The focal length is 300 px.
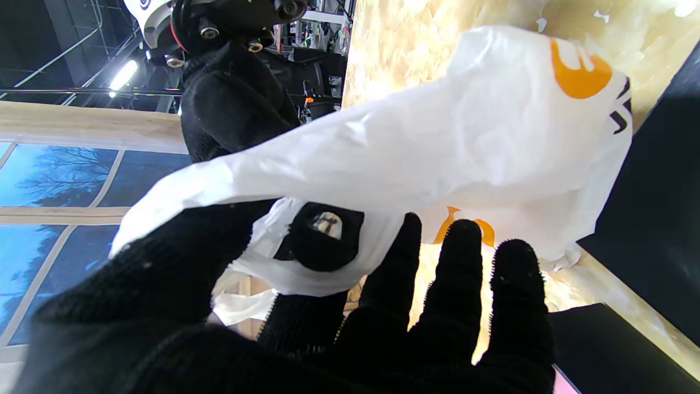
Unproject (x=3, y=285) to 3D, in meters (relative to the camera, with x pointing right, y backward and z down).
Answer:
(-0.501, -0.424, 0.122)

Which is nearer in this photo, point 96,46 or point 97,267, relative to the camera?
point 97,267

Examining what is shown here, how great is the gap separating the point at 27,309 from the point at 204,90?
49.6cm

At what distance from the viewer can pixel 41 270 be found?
457 mm

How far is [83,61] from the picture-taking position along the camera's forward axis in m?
3.703

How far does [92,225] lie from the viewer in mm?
555

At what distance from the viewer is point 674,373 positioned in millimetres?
156

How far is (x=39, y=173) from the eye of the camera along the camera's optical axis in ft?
2.223

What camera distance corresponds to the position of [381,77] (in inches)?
21.96

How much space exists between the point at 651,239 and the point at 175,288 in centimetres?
21.6

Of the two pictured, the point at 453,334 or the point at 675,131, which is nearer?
the point at 453,334

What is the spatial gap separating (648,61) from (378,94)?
43.1 cm

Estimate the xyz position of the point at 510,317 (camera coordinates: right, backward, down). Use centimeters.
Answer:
(5.7, -10.3, 4.0)

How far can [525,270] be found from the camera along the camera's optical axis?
0.113m

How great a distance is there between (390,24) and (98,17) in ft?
15.955

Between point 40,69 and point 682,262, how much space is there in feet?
16.692

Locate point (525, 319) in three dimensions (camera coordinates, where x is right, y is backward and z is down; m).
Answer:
(0.061, -0.102, 0.040)

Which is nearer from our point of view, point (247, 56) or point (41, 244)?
point (247, 56)

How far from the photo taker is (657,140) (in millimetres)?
151

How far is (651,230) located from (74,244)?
725 mm

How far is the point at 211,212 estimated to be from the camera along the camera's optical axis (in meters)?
0.078

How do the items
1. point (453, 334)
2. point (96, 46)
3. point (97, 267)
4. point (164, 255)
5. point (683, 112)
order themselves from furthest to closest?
point (96, 46)
point (97, 267)
point (683, 112)
point (453, 334)
point (164, 255)

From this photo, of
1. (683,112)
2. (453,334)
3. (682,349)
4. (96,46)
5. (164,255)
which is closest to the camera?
(164,255)
